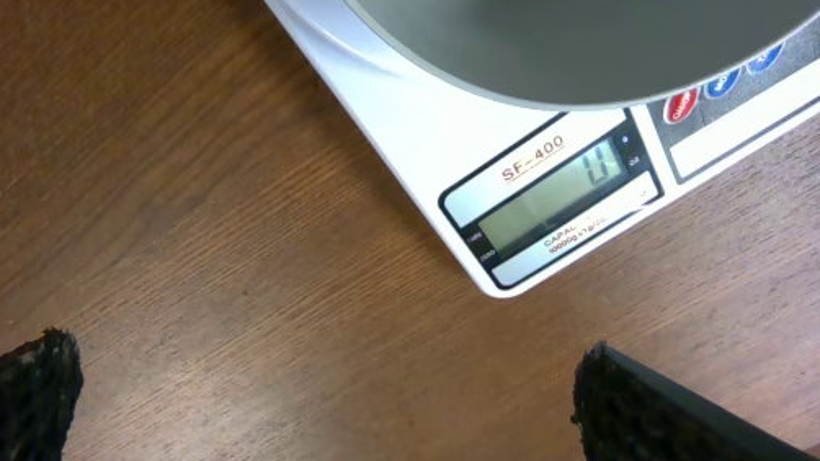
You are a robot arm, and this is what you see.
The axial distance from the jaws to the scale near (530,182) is 91 millimetres.
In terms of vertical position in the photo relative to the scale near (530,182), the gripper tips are further down.
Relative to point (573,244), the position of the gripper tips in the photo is lower.
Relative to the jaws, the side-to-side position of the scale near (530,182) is 66 millimetres right.
